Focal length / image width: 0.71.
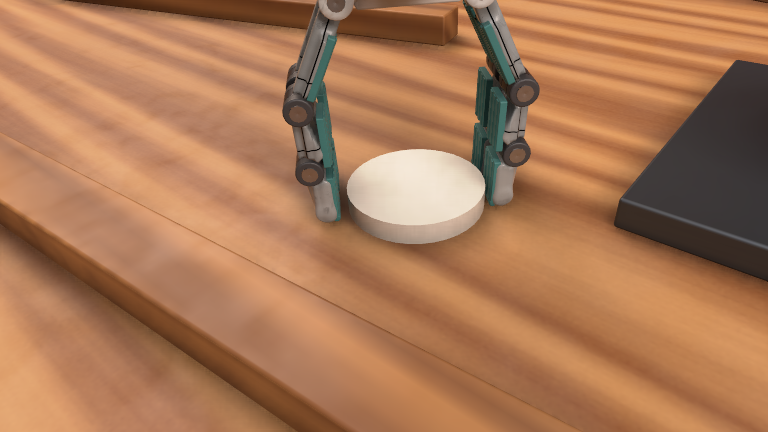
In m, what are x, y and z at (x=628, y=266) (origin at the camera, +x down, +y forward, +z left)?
(0.024, 0.258, -0.115)

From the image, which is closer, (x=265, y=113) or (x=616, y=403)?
(x=616, y=403)

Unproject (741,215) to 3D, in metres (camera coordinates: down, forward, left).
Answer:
(0.000, 0.255, -0.166)

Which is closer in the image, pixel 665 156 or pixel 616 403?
pixel 616 403

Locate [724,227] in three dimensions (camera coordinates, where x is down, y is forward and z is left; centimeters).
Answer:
(0.5, 24.9, -15.4)

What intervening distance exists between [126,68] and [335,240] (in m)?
0.34

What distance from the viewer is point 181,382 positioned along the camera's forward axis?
0.719 feet

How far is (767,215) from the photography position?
0.25 meters

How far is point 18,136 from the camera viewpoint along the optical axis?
16.06 inches

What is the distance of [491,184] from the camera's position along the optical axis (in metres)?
0.29

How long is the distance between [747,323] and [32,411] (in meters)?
0.29

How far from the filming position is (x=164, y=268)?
9.29 inches

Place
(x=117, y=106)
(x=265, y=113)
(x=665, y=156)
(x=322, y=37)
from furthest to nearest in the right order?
(x=117, y=106)
(x=265, y=113)
(x=665, y=156)
(x=322, y=37)

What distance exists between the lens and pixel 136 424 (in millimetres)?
205

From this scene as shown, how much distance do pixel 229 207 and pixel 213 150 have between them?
0.242ft

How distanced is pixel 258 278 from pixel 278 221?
0.08 m

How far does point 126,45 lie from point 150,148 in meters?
0.25

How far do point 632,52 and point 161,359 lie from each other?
437 mm

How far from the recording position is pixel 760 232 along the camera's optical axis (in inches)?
9.63

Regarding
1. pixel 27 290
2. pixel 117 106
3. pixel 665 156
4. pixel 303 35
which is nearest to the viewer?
pixel 27 290

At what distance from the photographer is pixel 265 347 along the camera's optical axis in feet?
0.65

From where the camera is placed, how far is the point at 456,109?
402 millimetres

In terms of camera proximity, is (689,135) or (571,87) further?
(571,87)
